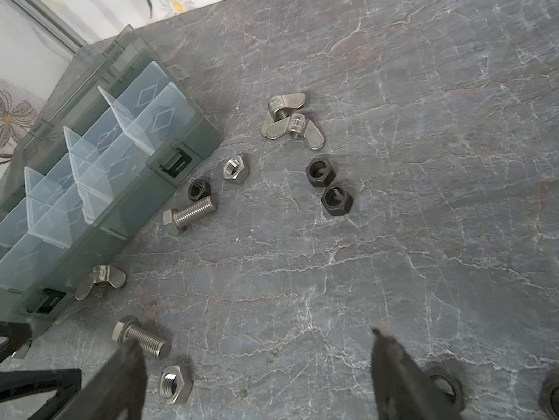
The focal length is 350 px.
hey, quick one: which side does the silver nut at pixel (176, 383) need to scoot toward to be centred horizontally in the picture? Right
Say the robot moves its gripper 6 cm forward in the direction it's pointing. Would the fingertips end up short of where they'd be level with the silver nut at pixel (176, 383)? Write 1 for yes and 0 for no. 1
